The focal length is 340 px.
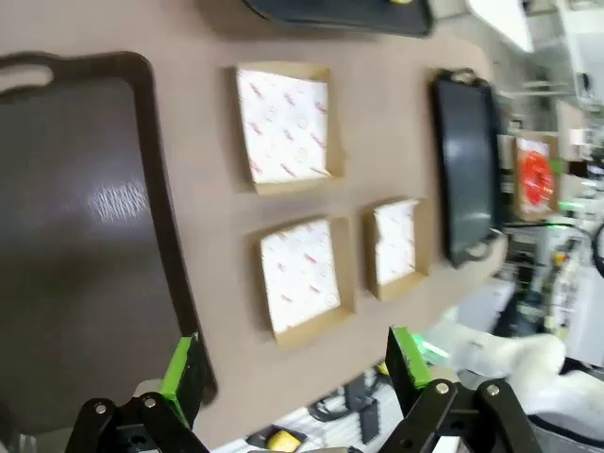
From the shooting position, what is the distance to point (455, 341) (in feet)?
2.745

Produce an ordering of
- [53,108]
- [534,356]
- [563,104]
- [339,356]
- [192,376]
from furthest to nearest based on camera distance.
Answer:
[563,104] → [534,356] → [339,356] → [53,108] → [192,376]

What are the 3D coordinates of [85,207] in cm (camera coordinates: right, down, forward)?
(-20.7, -2.3, 28.2)

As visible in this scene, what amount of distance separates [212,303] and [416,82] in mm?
491

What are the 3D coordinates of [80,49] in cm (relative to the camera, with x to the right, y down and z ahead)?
(-21.9, -18.0, 25.4)

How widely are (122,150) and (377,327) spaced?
1.506ft

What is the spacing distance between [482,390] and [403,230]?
0.487 metres

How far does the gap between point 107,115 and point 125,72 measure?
46mm

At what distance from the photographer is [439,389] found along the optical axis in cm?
8.9

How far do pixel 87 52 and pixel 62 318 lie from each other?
26.7cm

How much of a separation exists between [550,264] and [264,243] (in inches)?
94.89

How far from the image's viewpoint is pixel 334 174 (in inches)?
17.28

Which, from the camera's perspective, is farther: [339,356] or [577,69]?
[577,69]

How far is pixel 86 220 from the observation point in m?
0.284

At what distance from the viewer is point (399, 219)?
54.6cm

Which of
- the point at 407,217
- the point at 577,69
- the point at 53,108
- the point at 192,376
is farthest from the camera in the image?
the point at 577,69

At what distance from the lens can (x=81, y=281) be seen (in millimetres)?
286

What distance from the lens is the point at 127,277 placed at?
314 mm

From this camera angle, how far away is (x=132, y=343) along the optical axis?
322mm

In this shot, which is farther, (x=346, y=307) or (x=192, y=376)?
(x=346, y=307)

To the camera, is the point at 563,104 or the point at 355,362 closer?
the point at 355,362

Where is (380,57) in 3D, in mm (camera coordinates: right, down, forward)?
(126, -276, 487)

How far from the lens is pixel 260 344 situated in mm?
417
